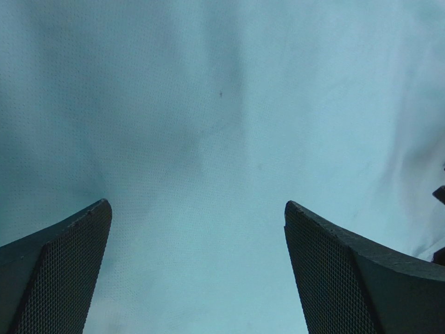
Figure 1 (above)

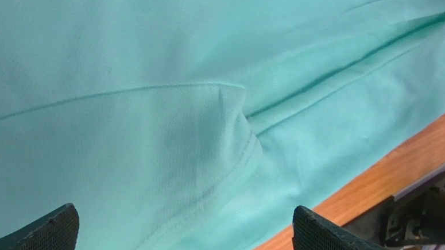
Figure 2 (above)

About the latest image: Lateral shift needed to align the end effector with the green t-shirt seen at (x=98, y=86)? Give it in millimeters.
45 millimeters left.
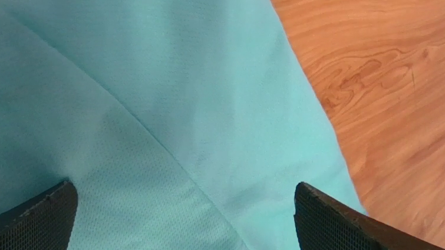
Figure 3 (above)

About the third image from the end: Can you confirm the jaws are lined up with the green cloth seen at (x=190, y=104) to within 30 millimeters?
yes
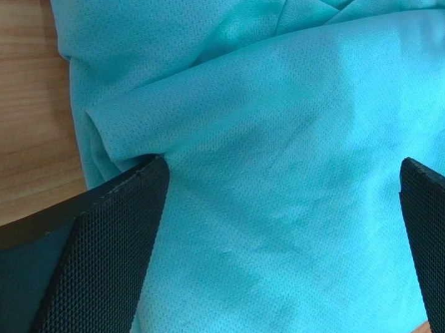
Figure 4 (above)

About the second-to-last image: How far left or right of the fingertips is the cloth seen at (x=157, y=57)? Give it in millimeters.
I'd say 11 millimeters left.
